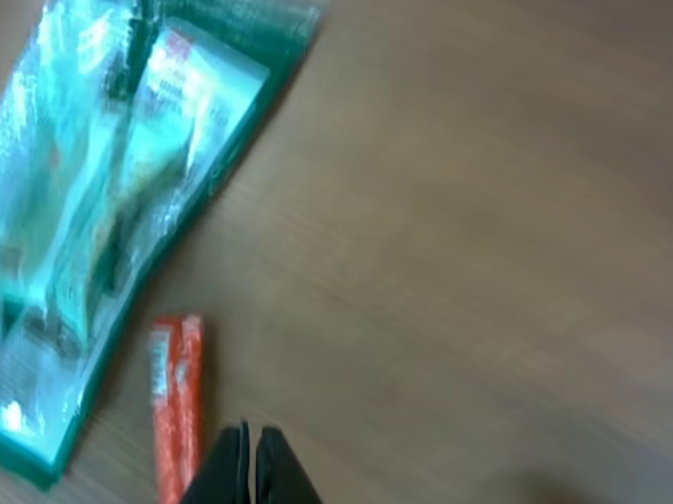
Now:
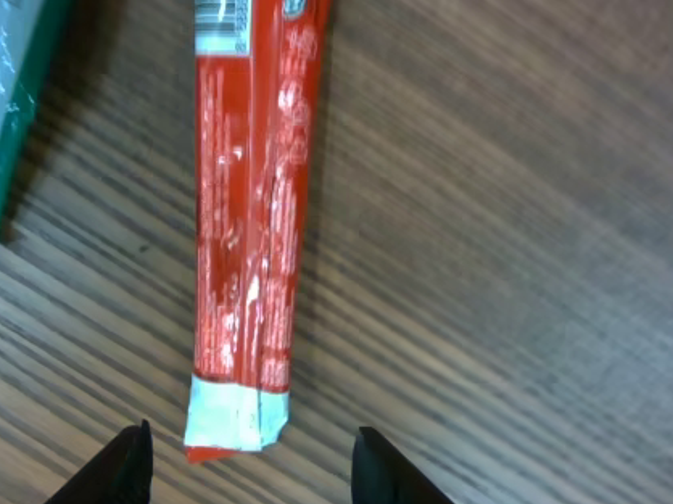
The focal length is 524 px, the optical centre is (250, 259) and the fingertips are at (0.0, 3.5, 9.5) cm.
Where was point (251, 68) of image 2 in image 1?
[169, 408]
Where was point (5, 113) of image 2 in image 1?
[72, 416]
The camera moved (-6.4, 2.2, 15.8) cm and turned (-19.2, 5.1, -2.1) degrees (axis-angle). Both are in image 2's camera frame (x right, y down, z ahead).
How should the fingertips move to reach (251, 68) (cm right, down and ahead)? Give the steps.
Same point in image 1: (169, 408)
Lens distortion: small
With the camera's turn undone = (169, 408) rotated by (19.2, -5.1, 2.1) degrees = (122, 226)
Shift in y = 226 - 68 = 158 px
Pixels from centre = 226 - 259 = -33 px
Depth = (focal length * move down - pixels from centre * move ahead) / shift = (524 * 2.2 - (-33) * 15.8) / 158 = (1152.8 - (-521.4)) / 158 = 1674.2 / 158 = 10.6 cm
Right of the camera = (x - centre x) * depth / focal length = (251 - 250) * 10.6 / 524 = 0.0 cm
Down from the camera = (y - centre y) * depth / focal length = (68 - 259) * 10.6 / 524 = -3.9 cm
From the fingertips = (right, down, depth) - fingertips = (0.0, -3.9, 10.6) - (0.0, 3.5, 9.5) = (0.0, -7.4, 1.1) cm
Between the fingers? no
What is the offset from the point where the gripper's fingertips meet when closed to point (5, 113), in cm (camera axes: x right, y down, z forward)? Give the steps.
Same point in image 1: (72, 416)
Lens distortion: small
With the camera's turn undone = (72, 416) rotated by (19.2, -5.1, 2.1) degrees = (24, 231)
Shift in y = 231 - 113 = 118 px
Pixels from centre = 231 - 259 = -28 px
Depth = (focal length * move down - pixels from centre * move ahead) / shift = (524 * 2.2 - (-28) * 15.8) / 118 = (1152.8 - (-442.4)) / 118 = 1595.2 / 118 = 13.5 cm
Right of the camera = (x - centre x) * depth / focal length = (5 - 250) * 13.5 / 524 = -6.3 cm
Down from the camera = (y - centre y) * depth / focal length = (113 - 259) * 13.5 / 524 = -3.8 cm
From the fingertips = (right, down, depth) - fingertips = (-6.3, -3.8, 13.5) - (0.0, 3.5, 9.5) = (-6.3, -7.3, 4.0) cm
Between the fingers? no
